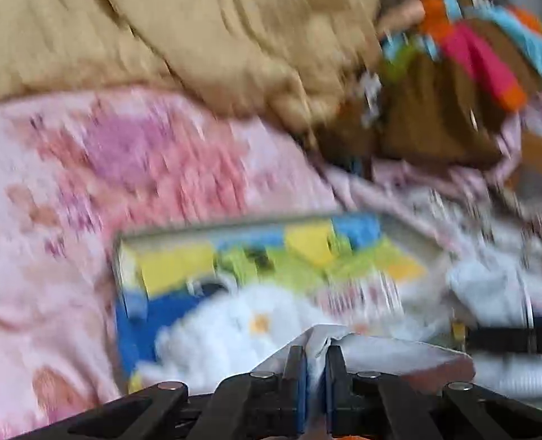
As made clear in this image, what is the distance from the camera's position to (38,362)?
0.840 feet

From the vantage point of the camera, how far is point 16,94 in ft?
1.639

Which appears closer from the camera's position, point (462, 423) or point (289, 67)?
point (462, 423)

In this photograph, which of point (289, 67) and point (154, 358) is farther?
point (289, 67)

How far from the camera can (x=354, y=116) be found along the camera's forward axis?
661mm

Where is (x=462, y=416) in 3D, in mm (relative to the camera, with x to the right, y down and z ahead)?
(39, 40, 73)

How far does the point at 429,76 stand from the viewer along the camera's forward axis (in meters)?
0.621

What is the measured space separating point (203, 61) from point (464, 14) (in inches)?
19.26

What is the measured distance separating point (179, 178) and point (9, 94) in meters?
0.286

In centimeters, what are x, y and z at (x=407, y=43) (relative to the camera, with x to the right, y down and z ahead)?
(23.5, -32.2, 68.0)

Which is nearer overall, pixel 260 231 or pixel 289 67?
pixel 260 231

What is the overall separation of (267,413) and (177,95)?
2.028 ft

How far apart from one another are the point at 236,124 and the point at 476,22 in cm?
46.2

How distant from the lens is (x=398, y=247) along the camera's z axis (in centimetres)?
52.1

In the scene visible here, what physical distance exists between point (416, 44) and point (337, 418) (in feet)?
2.337

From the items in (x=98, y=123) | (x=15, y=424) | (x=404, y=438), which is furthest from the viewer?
(x=98, y=123)

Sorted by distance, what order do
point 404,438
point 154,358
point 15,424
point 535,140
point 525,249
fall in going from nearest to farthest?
1. point 404,438
2. point 15,424
3. point 154,358
4. point 525,249
5. point 535,140

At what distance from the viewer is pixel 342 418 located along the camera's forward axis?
92 mm

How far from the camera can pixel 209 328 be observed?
247 millimetres

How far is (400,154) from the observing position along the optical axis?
24.42 inches

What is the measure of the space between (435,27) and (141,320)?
2.234 feet

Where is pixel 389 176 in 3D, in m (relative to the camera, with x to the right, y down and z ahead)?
(0.182, -0.069, 0.632)

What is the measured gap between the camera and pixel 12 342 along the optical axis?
0.268m
